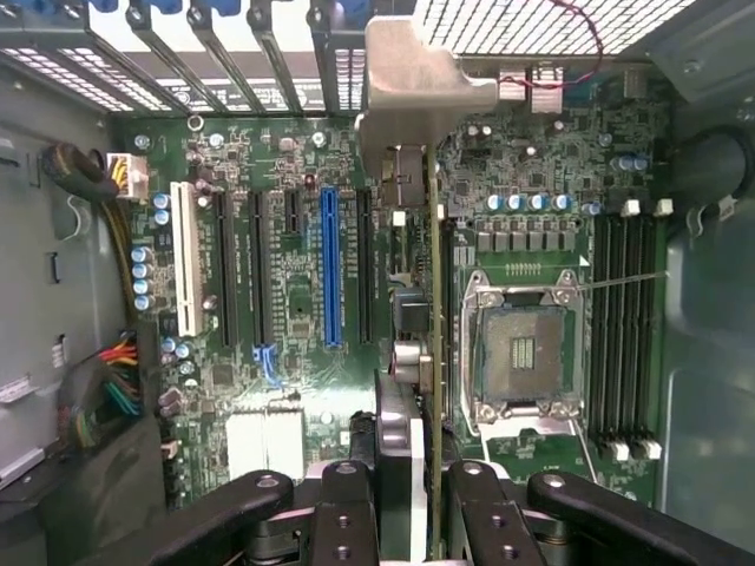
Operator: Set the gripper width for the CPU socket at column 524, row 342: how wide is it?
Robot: roughly 3.1 inches
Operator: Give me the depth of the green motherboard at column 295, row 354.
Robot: roughly 11.0 inches
